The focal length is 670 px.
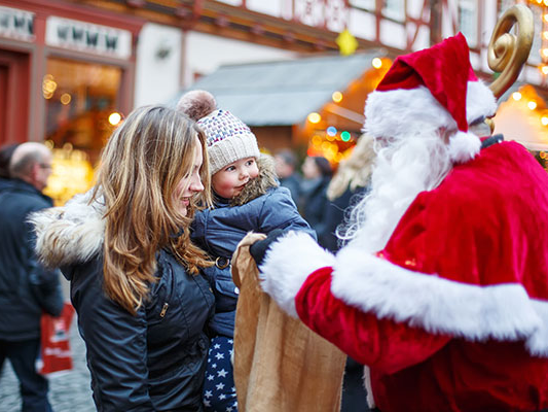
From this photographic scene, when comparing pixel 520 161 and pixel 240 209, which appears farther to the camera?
pixel 240 209

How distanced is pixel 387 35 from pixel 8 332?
42.5 ft

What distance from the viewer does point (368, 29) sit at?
14.8m

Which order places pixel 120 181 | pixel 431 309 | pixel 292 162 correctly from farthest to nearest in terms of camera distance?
pixel 292 162
pixel 120 181
pixel 431 309

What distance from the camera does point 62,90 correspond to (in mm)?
10367

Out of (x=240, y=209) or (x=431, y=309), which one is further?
(x=240, y=209)

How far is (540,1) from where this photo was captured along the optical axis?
5.58 m

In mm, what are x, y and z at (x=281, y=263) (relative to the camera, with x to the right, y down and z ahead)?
(21, 167, 1951)

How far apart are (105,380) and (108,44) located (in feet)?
31.2

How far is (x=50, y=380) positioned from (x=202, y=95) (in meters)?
3.36

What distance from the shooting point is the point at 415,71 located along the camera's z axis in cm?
187

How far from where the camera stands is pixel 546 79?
56.4 feet

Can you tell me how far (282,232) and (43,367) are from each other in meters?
2.81

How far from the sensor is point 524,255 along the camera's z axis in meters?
1.72

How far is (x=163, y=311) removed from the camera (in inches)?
77.7

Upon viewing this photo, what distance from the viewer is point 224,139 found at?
257 cm

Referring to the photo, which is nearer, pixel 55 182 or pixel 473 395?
pixel 473 395

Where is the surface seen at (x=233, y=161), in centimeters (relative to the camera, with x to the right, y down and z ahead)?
(-15, -17, 256)

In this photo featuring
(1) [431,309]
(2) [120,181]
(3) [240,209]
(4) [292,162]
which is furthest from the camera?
(4) [292,162]

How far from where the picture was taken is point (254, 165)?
2643 mm

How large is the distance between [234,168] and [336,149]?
9.80 m

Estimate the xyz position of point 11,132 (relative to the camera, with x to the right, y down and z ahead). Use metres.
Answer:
(-3.82, -1.07, 9.75)

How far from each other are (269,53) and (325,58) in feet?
9.24
